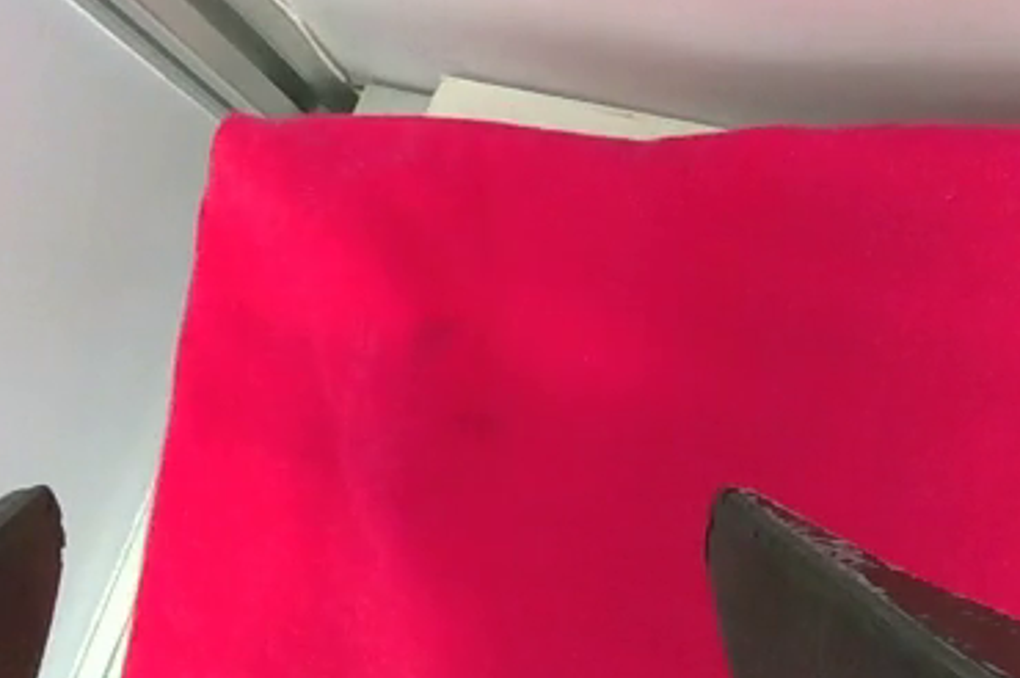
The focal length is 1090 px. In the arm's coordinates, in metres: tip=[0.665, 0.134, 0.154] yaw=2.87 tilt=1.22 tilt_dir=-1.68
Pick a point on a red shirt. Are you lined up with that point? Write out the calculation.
Red shirt: pixel (660, 345)
Where the gripper would land, going straight down: (547, 583)
Error right in the image ≈ 0.026 m
Error up in the image ≈ 0.049 m
Image right, in the arm's axes = (cos(yaw), sin(yaw)) = (cos(2.87), sin(2.87)) = (-0.963, 0.268)
Image up, in the arm's axes = (-sin(yaw), cos(yaw)) = (-0.268, -0.963)
Move = error right × image right + error up × image up = 0.026 × (-0.963, 0.268) + 0.049 × (-0.268, -0.963) = (-0.038, -0.040) m
Goal = tip + move = (0.665, 0.134) + (-0.038, -0.040) = (0.627, 0.094) m
Distance to move = √((-0.038)² + (-0.040)²) = 0.055 m
Lined up (within 0.02 m)? 0.055 ≥ 0.02, so no
